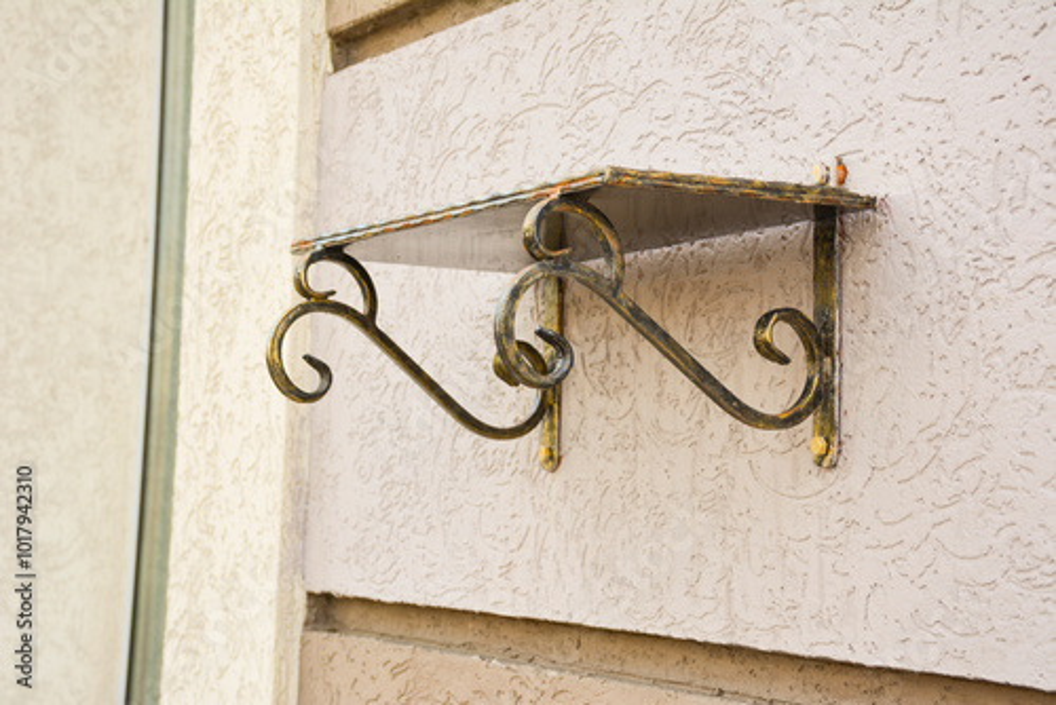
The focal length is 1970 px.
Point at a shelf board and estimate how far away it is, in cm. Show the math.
Location: (611, 193)
Opposite edges: (294, 248), (869, 197)
Size in pixels = √((869 − 294)² + (248 − 197)²) = 577 px
Real size ≈ 39.8 cm
Distance = focal length × real size / size in pixels = 1970 × 39.8 / 577 = 135.9 cm
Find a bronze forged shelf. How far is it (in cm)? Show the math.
Location: (556, 260)
Opposite edges: (294, 286), (835, 281)
Size in pixels = √((835 − 294)² + (286 − 281)²) = 541 px
Real size ≈ 37.2 cm
Distance = focal length × real size / size in pixels = 1970 × 37.2 / 541 = 135.5 cm
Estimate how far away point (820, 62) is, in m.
1.40
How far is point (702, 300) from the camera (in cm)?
147.3
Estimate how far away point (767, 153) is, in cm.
143.4
